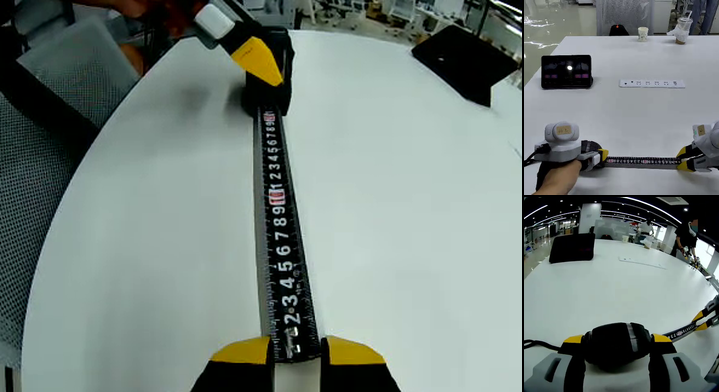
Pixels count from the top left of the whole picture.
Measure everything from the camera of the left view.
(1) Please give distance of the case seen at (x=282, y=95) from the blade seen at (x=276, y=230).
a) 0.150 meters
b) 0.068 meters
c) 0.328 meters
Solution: a
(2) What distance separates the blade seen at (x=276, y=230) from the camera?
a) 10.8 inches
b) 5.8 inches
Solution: b
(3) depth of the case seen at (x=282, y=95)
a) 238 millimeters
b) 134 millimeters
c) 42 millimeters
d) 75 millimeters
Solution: a
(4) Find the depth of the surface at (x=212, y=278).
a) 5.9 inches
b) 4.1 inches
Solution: a
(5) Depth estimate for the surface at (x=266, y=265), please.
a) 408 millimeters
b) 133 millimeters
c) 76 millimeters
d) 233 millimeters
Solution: b
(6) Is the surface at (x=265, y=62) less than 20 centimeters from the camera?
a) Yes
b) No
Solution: a
